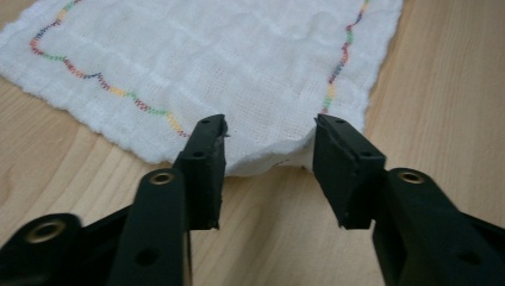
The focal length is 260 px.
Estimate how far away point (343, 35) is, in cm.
20.5
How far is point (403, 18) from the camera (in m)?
0.22
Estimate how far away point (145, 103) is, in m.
0.17
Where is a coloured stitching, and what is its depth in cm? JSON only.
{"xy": [116, 91], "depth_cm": 17.1}
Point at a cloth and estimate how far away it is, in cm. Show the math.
Location: (151, 64)
Edge pixels: (23, 87), (371, 87)
Span in the image = 371 − 23 = 348 px
Real span ≈ 23.5 cm
Depth = focal length × real span / span in the image = 260 × 23.5 / 348 = 17.6 cm
